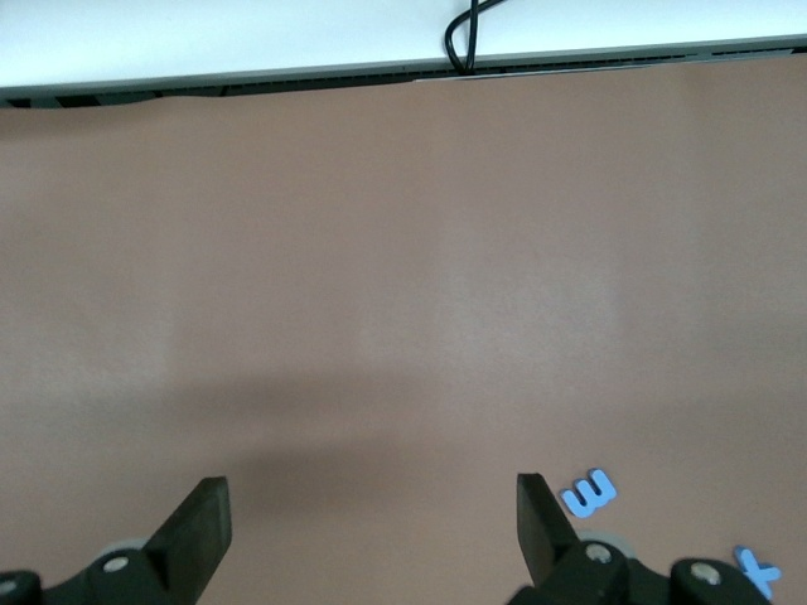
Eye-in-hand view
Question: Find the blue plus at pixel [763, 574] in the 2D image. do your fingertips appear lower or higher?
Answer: Higher

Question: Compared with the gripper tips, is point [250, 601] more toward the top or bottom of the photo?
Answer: Bottom

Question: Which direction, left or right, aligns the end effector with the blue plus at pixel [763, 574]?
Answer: Right

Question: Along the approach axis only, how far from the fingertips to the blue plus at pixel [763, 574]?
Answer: About 176 mm

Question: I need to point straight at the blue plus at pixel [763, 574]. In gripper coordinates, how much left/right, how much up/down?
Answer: 278 mm to the right and 162 mm down

